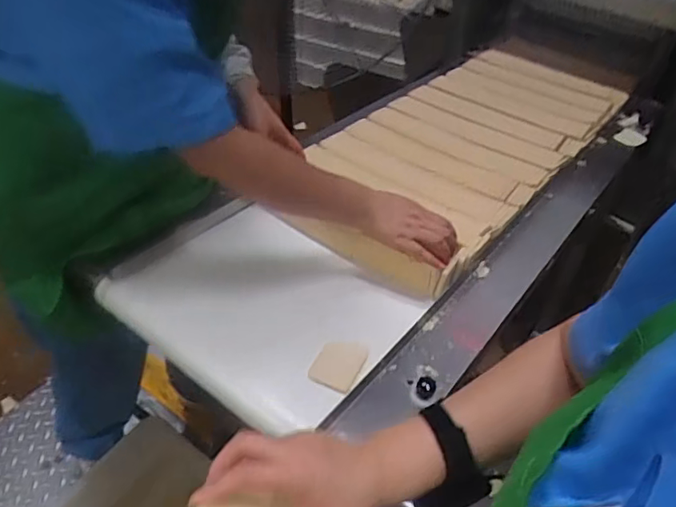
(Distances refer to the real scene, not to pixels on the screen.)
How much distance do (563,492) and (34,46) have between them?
696mm

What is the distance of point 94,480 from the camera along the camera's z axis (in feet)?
3.748

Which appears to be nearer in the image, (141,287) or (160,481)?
(141,287)

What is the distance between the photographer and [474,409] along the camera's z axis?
1.525 feet

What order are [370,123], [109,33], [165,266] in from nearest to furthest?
[109,33] → [165,266] → [370,123]

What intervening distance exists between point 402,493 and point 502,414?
4.10 inches

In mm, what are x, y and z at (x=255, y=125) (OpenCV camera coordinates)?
(-143, -222, 949)

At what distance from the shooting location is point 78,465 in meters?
1.419

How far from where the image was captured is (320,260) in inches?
33.41

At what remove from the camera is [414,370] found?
2.277 feet

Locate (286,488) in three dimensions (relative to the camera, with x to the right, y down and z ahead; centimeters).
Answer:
(-3.9, 17.7, 41.5)

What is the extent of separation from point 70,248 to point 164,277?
157 millimetres

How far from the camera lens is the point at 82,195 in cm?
73.5

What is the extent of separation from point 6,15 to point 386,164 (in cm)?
59.1

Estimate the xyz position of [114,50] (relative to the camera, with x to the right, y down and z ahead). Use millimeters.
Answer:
(-250, -227, 614)

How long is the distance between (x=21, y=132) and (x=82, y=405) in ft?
2.292

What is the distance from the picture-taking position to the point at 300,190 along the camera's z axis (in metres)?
0.708

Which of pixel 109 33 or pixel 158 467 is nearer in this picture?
pixel 109 33

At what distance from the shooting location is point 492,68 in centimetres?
147.2

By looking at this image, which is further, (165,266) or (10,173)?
(165,266)

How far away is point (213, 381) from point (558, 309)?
3.471 ft

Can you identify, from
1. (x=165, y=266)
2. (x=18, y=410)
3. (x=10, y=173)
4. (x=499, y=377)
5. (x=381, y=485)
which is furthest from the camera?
(x=18, y=410)

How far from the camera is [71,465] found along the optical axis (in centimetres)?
142.3
